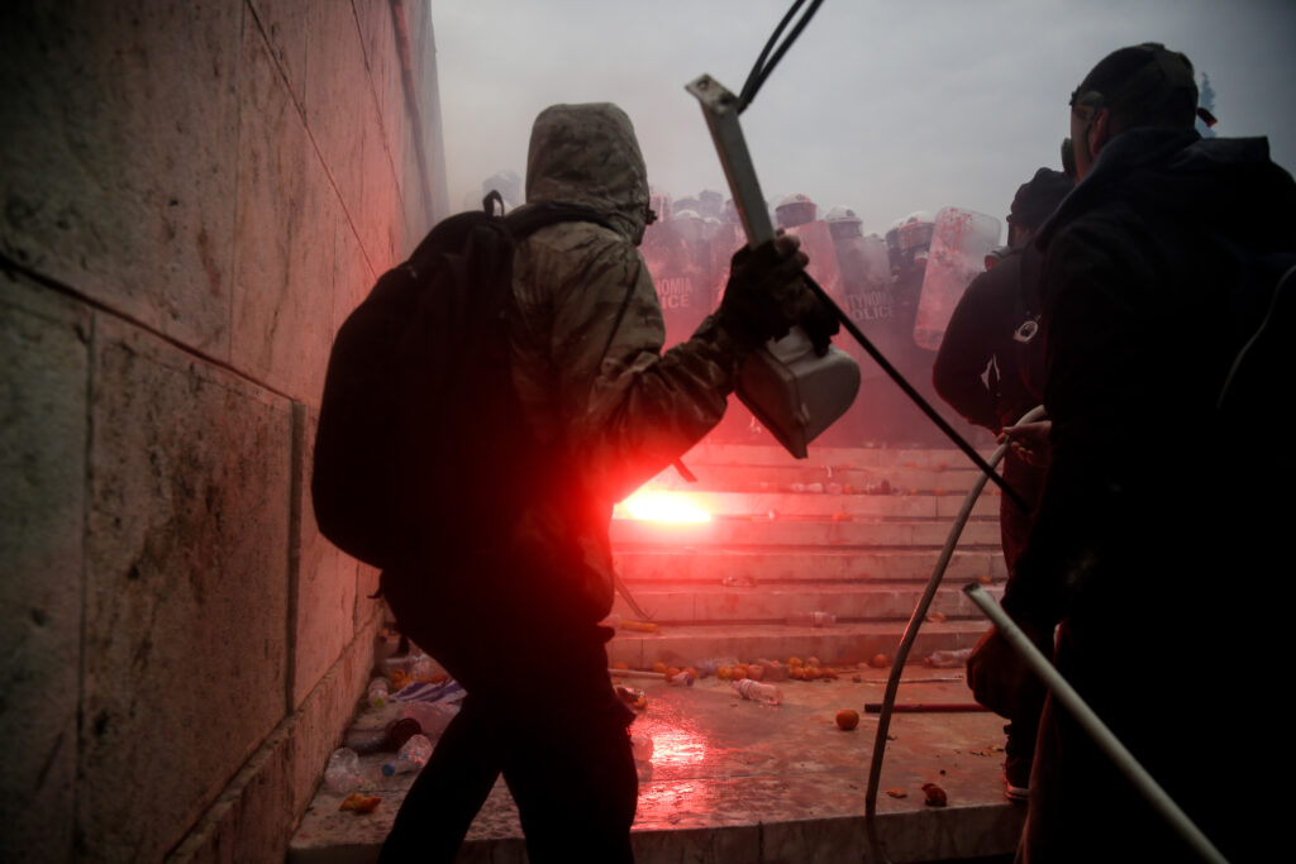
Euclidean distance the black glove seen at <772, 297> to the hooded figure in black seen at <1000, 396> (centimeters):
135.6
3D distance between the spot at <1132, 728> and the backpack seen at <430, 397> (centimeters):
99.5
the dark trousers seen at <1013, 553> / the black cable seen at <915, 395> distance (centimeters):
109.5
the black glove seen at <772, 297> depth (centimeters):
111.3
